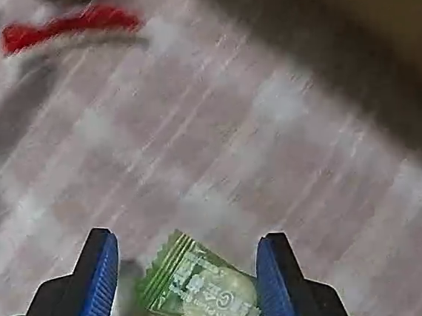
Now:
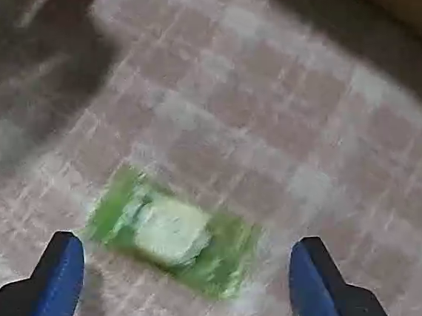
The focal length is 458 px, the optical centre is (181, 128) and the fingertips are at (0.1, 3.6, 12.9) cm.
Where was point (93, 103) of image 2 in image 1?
[115, 188]
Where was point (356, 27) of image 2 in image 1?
[406, 110]
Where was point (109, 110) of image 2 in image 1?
[130, 197]
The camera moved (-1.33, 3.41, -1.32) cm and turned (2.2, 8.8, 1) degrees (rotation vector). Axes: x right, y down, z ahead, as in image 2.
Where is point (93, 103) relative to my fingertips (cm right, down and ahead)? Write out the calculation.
Same point in image 1: (115, 188)
Lens distortion: small
With the camera's turn undone = (115, 188) rotated by (-2.2, -8.8, -1) degrees = (42, 210)
Shift in y = 210 − 103 = 107 px
Pixels from centre = 210 − 128 = 82 px
Depth = (focal length × move down − pixels from centre × move ahead) ÷ shift = (458 × 3.41 − 82 × (-1.32)) ÷ 107 = (1561.78 − (-108.24)) ÷ 107 = 1670.02 ÷ 107 = 15.6 cm
Right of the camera = (x − centre x) × depth ÷ focal length = (93 − 181) × 15.6 ÷ 458 = -3.0 cm
Down from the camera = (y − centre y) × depth ÷ focal length = (103 − 128) × 15.6 ÷ 458 = -0.9 cm
From the fingertips = (right, down, depth) − fingertips = (-3.0, -0.9, 15.6) − (0.1, 3.6, 12.9) = (-3.1, -4.5, 2.7) cm
If I closed now, would that point be between the fingertips? no
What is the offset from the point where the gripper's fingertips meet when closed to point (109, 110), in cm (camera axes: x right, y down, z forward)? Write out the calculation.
Same point in image 1: (130, 197)
Lens distortion: small
With the camera's turn undone = (130, 197) rotated by (-2.2, -8.8, -1) degrees = (58, 219)
Shift in y = 219 − 110 = 109 px
Pixels from centre = 219 − 128 = 91 px
Depth = (focal length × move down − pixels from centre × move ahead) ÷ shift = (458 × 3.41 − 91 × (-1.32)) ÷ 109 = (1561.78 − (-120.12)) ÷ 109 = 1681.9 ÷ 109 = 15.4 cm
Right of the camera = (x − centre x) × depth ÷ focal length = (109 − 181) × 15.4 ÷ 458 = -2.4 cm
Down from the camera = (y − centre y) × depth ÷ focal length = (110 − 128) × 15.4 ÷ 458 = -0.6 cm
From the fingertips = (right, down, depth) − fingertips = (-2.4, -0.6, 15.4) − (0.1, 3.6, 12.9) = (-2.5, -4.2, 2.5) cm
If I closed now, would that point be between the fingertips? no
